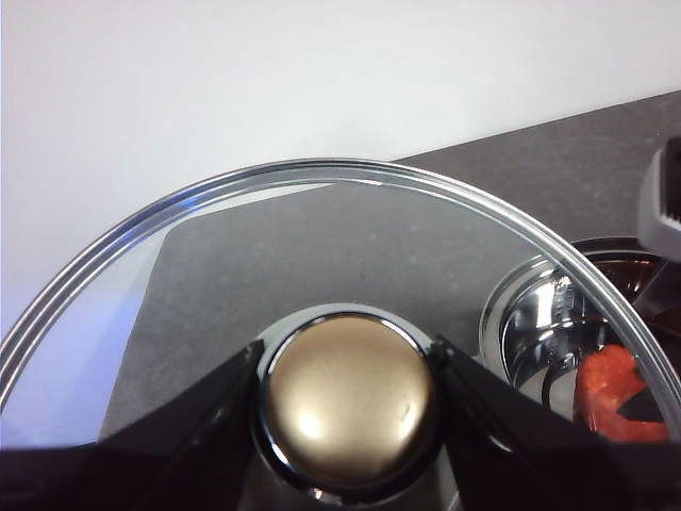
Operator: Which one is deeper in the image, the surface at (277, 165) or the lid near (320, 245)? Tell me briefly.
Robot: The lid near (320, 245), by depth.
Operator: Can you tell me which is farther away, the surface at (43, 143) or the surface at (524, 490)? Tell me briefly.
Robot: the surface at (43, 143)
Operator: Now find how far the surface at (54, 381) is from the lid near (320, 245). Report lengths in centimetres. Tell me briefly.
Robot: roughly 45.3 centimeters
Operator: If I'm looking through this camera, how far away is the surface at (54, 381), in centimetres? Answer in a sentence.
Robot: The surface at (54, 381) sits about 73.7 centimeters away.
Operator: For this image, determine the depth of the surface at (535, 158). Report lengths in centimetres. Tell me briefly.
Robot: Depth: 79.5 centimeters.
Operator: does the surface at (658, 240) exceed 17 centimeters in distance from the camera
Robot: yes
